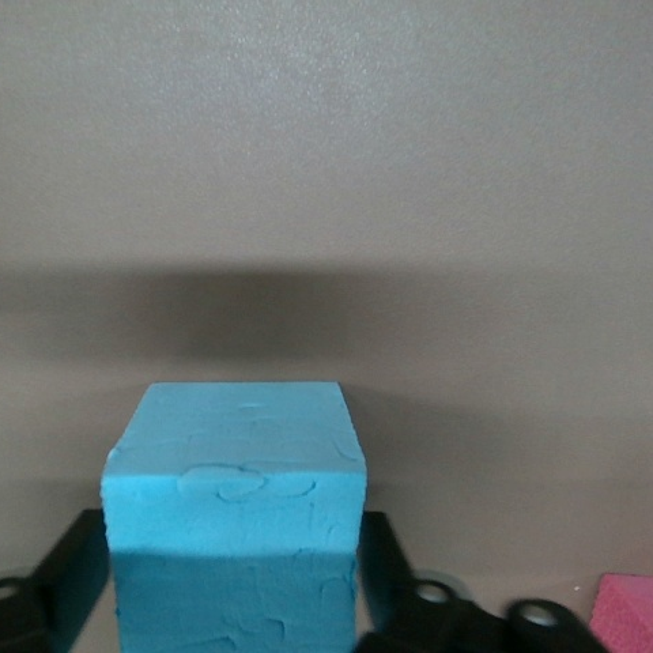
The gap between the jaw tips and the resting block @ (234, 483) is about 0.055m.
